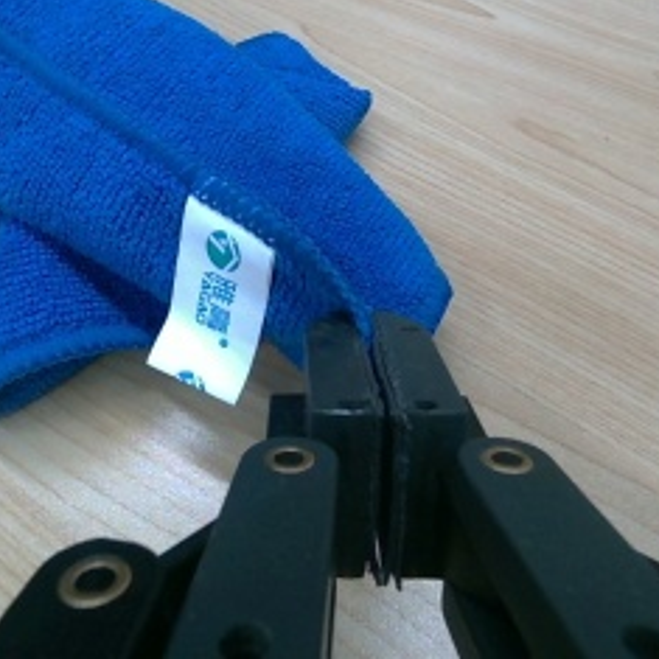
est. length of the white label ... 3.2 cm
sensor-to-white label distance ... 11.1 cm
